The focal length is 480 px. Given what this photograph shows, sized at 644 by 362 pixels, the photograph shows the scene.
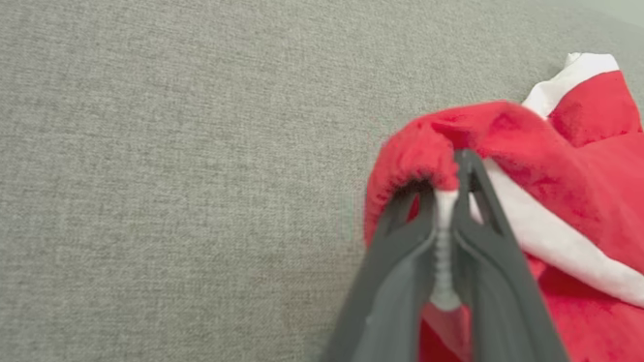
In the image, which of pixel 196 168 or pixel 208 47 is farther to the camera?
pixel 208 47

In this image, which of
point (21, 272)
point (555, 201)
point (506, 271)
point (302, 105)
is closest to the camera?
point (506, 271)

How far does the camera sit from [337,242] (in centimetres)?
20.2

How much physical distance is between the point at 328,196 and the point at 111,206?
80 millimetres

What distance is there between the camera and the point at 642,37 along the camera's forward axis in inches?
18.79

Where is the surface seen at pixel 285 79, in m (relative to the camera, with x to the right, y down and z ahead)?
(-0.018, -0.051, 0.240)

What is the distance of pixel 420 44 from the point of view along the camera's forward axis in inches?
11.58

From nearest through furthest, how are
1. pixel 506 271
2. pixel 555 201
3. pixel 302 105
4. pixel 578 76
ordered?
pixel 506 271 < pixel 555 201 < pixel 302 105 < pixel 578 76

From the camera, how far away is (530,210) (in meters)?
0.114

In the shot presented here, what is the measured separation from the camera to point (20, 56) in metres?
0.206

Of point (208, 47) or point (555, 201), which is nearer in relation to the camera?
point (555, 201)

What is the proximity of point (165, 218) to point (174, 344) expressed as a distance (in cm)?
4.4

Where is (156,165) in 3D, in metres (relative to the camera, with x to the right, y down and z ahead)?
(-0.061, -0.006, 0.197)

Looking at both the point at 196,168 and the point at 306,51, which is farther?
the point at 306,51

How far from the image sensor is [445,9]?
0.335 m

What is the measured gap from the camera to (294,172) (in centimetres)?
21.3

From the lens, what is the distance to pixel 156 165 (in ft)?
0.648

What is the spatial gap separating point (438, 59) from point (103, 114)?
18.8cm

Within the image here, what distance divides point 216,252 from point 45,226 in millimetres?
54

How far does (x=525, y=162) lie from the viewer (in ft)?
0.348

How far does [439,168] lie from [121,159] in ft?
0.471

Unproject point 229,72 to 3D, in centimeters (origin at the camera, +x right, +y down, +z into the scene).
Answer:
(-4.2, -5.2, 23.2)

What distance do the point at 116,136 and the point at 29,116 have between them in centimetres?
2.9
